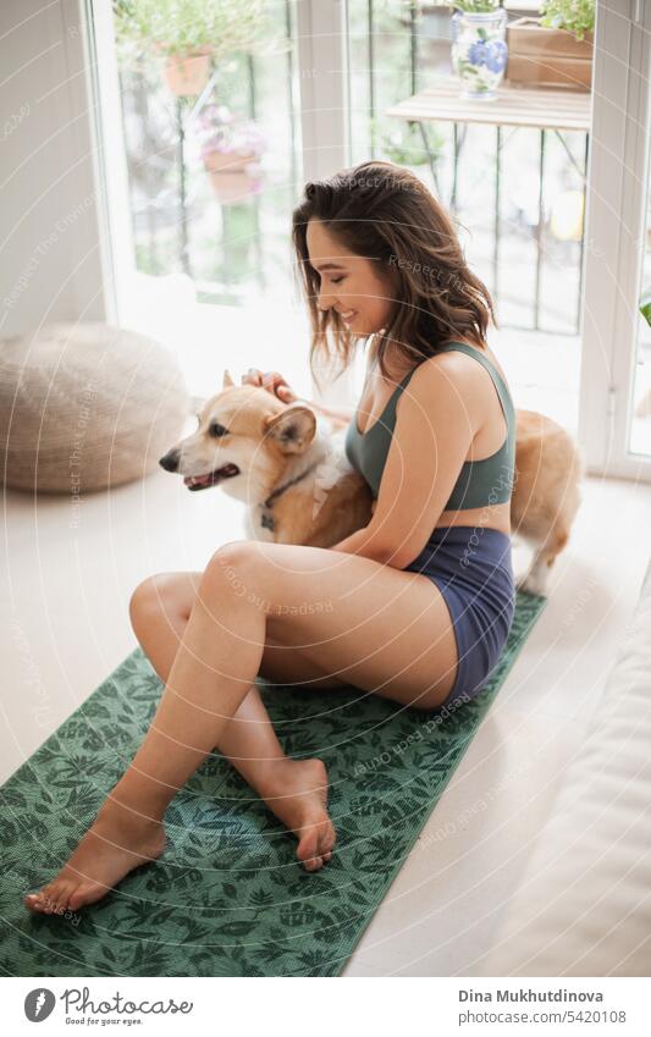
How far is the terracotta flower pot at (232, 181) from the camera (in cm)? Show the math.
Edge pixels: (206, 171), (260, 171)
True span ≈ 15.1 cm
Span in pixels = 260 - 206 = 54 px
Focal length ≈ 1270 px
Depth = focal length * true span / span in pixels = 1270 * 15.1 / 54 = 355.1 cm
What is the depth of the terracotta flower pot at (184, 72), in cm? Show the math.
Edge pixels: (164, 74), (210, 74)
True span ≈ 12.2 cm
Span in pixels = 210 - 164 = 46 px
Depth = focal length * true span / span in pixels = 1270 * 12.2 / 46 = 336.8 cm
